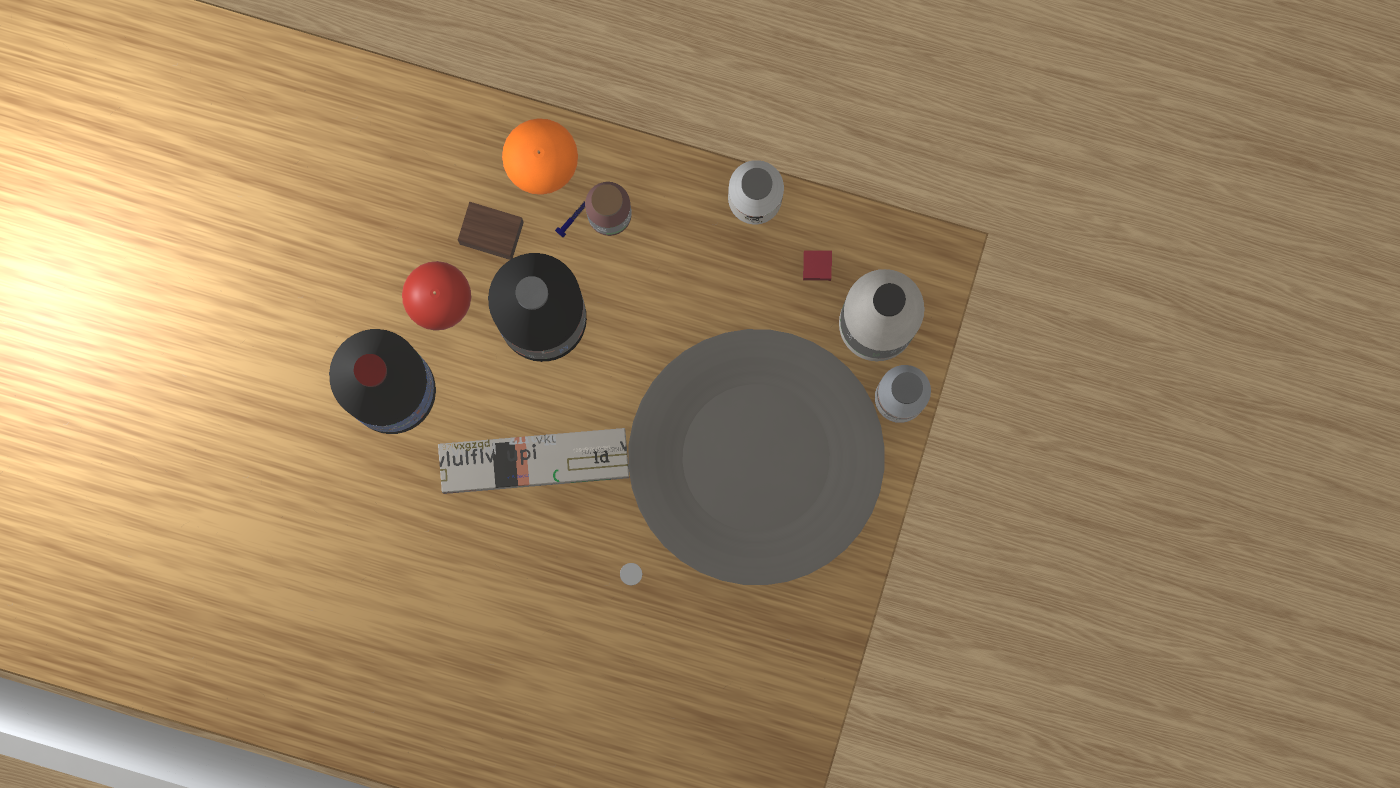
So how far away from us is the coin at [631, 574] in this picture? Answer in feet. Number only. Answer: 15.1
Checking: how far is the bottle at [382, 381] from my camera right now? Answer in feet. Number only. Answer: 14.1
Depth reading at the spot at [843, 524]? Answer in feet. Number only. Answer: 15.0
